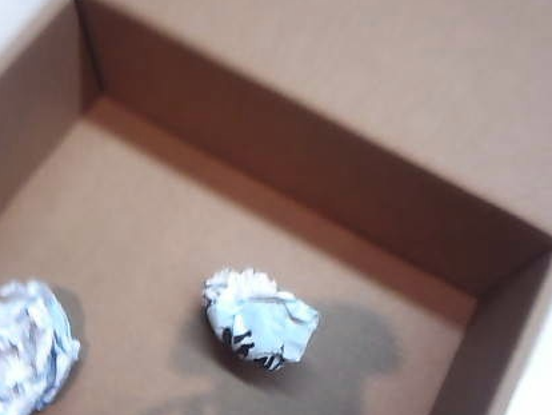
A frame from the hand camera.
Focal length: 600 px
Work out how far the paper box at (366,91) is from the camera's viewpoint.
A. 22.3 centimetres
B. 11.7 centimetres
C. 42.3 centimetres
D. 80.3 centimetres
A
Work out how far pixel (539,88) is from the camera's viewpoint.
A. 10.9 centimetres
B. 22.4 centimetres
B
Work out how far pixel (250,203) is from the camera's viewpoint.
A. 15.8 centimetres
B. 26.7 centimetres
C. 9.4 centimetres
B
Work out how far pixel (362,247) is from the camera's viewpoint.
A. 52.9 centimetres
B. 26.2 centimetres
B
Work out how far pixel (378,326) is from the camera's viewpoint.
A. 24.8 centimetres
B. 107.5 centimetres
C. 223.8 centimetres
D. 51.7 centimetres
A
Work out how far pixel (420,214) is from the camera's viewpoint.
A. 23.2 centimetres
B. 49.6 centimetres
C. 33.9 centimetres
A
